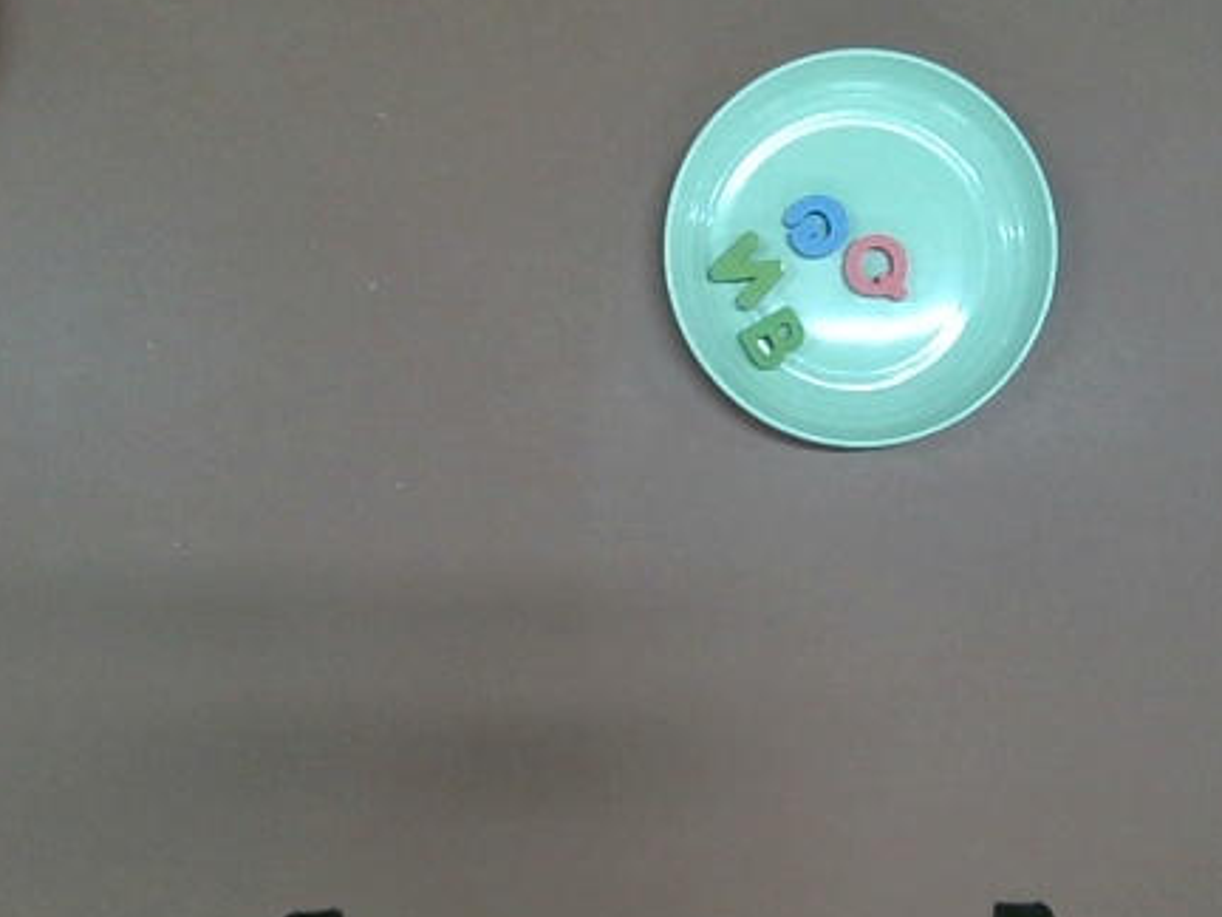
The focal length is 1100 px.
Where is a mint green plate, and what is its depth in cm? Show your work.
Pixel: (864, 349)
Edge pixels: (721, 387), (1001, 107)
Size in the image = sqrt((1001 - 721)^2 + (387 - 107)^2) = 396 px
Real size ≈ 19.7 cm
Distance from the camera = focal length * real size / size in the image = 1100 * 19.7 / 396 = 54.7 cm
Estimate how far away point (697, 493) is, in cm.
57.5
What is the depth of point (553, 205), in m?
0.566
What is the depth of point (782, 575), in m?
0.578
